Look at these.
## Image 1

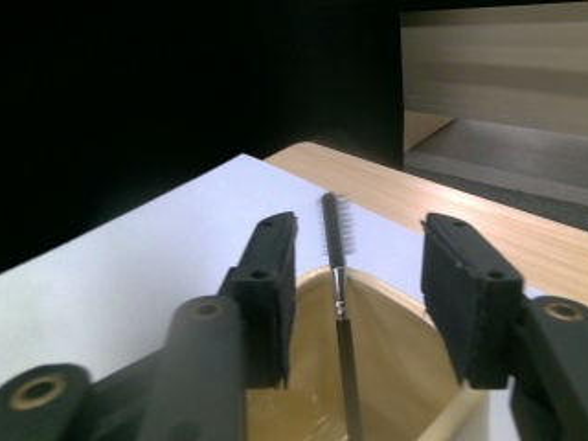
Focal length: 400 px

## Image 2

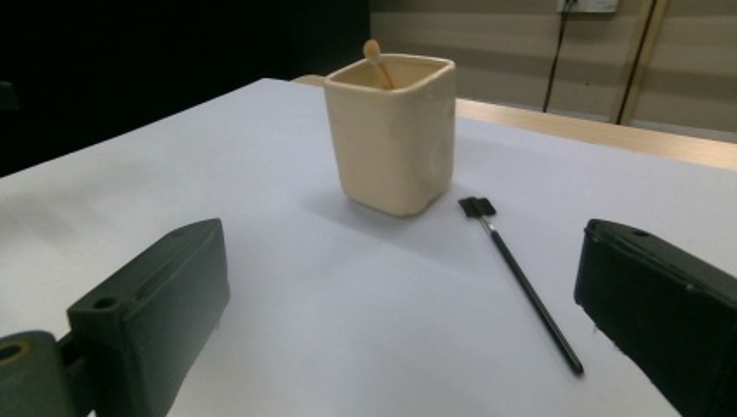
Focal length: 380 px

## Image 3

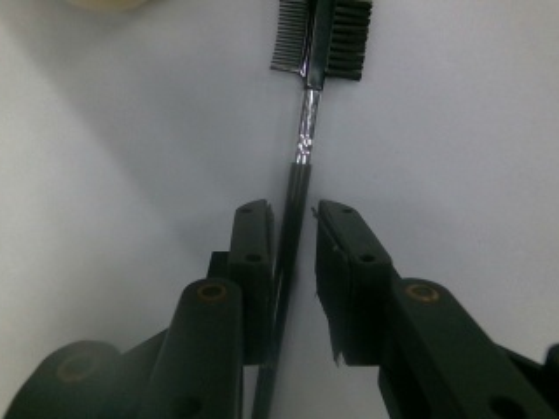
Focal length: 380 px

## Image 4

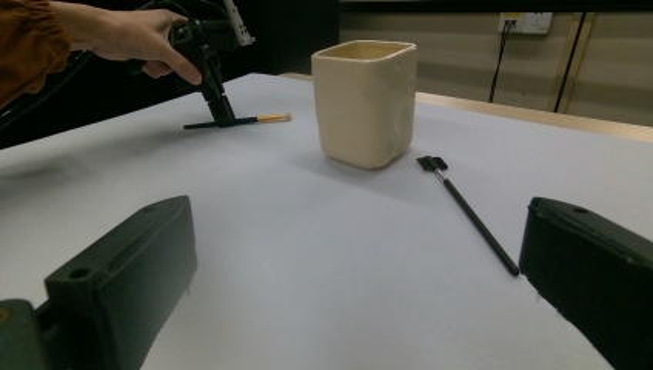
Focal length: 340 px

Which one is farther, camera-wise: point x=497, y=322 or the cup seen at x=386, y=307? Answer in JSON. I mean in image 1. {"result": "cup seen at x=386, y=307"}
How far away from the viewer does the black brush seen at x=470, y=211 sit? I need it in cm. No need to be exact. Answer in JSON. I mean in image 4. {"result_cm": 27}
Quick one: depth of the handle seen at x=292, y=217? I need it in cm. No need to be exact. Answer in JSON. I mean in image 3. {"result_cm": 11}
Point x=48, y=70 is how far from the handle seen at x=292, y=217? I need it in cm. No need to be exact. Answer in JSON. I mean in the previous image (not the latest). {"result_cm": 9}
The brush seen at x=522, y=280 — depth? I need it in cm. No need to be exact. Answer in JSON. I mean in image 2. {"result_cm": 25}
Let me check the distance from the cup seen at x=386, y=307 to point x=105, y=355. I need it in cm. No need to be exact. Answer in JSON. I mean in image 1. {"result_cm": 25}
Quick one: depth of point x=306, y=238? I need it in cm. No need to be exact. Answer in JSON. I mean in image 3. {"result_cm": 11}
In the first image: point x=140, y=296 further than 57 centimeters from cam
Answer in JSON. {"result": false}
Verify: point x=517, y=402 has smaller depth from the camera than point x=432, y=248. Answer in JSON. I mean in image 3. {"result": true}
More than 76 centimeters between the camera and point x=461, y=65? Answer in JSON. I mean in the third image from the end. {"result": true}
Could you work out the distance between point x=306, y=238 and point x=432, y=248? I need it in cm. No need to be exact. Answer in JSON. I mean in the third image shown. {"result_cm": 4}
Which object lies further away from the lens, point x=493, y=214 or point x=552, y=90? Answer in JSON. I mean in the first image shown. {"result": "point x=552, y=90"}
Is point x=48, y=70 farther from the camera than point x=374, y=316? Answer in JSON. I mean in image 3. {"result": true}
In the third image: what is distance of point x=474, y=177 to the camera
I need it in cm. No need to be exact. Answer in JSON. {"result_cm": 11}
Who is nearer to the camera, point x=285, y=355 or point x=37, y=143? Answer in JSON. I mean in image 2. {"result": "point x=285, y=355"}
